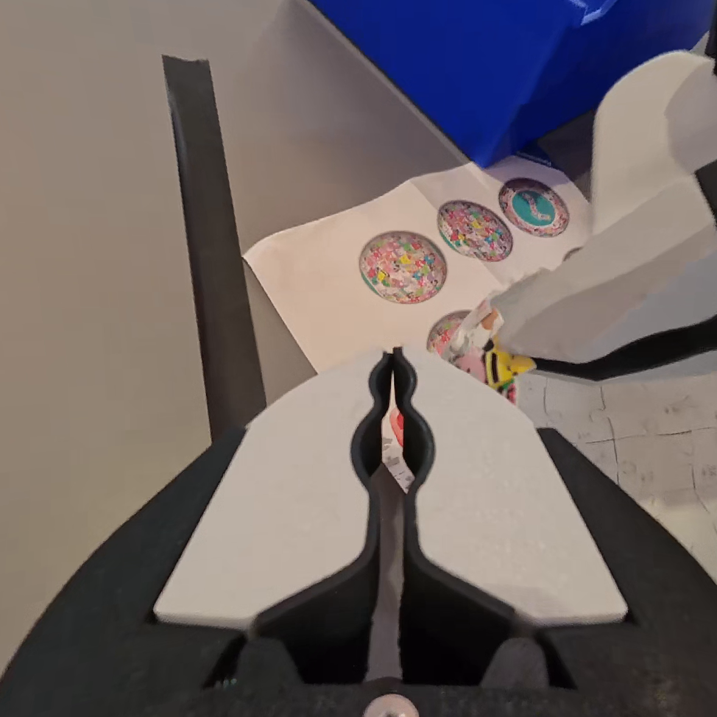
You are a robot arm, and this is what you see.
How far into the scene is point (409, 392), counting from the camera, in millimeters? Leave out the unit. 106
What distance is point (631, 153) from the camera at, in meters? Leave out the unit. 0.102
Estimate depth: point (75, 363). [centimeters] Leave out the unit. 21.3
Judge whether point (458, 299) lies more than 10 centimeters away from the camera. yes
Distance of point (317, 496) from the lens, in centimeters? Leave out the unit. 8.0
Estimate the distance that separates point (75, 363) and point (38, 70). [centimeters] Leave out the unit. 17.0
